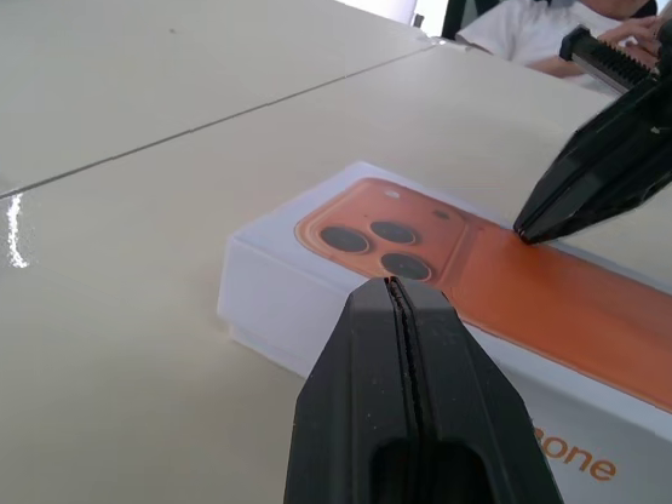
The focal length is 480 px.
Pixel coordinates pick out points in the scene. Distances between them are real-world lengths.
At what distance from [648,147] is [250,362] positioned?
14.4cm

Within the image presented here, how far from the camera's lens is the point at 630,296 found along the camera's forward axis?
15.6 cm

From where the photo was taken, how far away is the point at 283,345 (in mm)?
138

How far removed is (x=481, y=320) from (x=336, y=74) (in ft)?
1.116

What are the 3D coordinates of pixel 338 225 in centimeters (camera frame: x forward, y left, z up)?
(14.8, -0.1, 0.8)

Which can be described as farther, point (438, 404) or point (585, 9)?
point (585, 9)

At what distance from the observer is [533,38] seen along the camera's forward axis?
0.995 metres

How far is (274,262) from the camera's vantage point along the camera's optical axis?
0.416 ft

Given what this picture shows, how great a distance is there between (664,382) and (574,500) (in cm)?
3.8

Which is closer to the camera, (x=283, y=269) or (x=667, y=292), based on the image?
(x=283, y=269)

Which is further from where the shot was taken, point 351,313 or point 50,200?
point 50,200

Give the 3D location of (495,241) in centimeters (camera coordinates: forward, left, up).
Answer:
(16.8, -5.7, 0.4)

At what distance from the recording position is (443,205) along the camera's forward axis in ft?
0.602

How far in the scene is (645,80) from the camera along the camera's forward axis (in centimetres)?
16.1

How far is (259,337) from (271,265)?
0.086ft

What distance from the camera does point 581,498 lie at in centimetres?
11.7

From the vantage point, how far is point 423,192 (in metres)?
0.189

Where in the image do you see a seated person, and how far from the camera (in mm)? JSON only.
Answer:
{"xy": [575, 6], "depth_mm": 985}
